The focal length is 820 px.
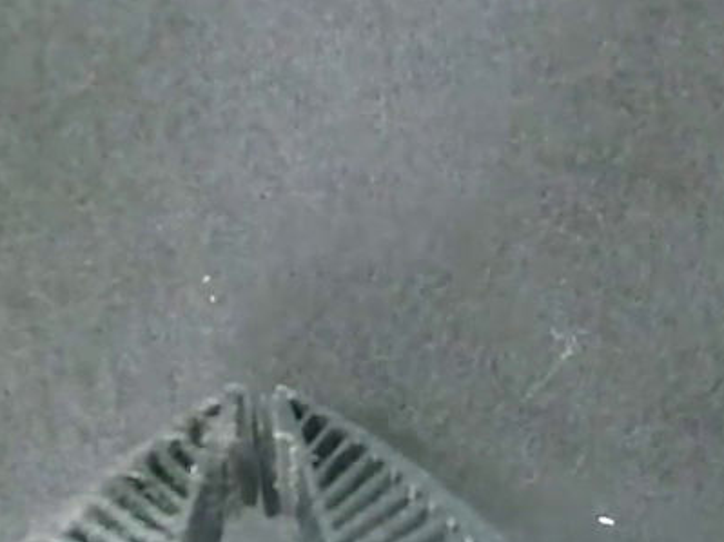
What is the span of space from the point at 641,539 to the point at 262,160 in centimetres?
8.9

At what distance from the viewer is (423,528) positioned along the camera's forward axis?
9.6 cm

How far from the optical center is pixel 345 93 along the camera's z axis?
131 mm

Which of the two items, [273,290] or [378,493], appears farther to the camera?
[273,290]

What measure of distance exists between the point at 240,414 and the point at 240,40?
5.7cm

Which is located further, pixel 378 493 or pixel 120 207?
pixel 120 207

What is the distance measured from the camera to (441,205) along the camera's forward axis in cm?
13.4

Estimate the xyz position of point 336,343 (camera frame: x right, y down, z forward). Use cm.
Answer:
(-0.4, 1.2, 13.2)

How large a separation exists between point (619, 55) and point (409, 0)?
3.5cm

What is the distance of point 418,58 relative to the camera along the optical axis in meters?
0.13

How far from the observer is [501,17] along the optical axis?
13.4cm

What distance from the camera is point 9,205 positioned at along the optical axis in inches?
4.89

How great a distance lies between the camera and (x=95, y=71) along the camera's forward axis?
0.13 m

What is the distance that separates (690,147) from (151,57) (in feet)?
0.29

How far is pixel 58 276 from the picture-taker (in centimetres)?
12.5

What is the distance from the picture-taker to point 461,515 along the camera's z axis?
97 mm

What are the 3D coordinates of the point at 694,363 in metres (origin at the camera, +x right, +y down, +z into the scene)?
(0.055, 0.015, 0.140)

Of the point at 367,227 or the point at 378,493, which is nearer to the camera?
the point at 378,493

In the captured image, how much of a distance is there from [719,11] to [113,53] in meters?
0.10

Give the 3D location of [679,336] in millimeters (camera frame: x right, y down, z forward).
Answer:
(53, 11, 140)
